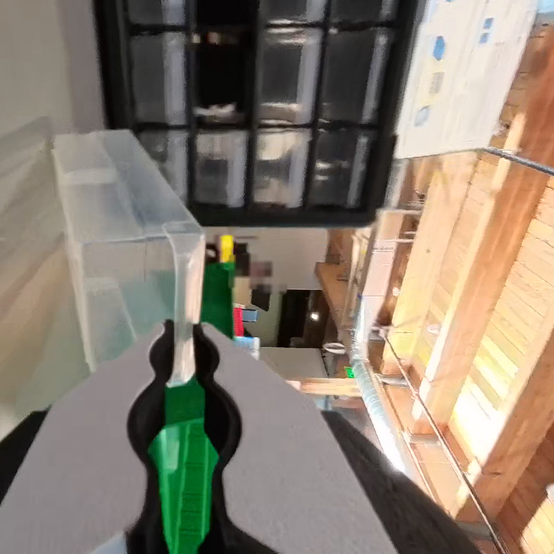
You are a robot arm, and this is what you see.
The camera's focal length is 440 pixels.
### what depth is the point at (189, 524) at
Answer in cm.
40.4 centimeters.

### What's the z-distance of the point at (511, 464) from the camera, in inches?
164.7 inches.

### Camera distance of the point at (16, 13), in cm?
19.6 centimeters.

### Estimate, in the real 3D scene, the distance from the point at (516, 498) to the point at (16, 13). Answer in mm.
5146 millimeters.

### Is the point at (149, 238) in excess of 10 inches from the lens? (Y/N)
N.

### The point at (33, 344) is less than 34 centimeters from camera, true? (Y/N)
Y.

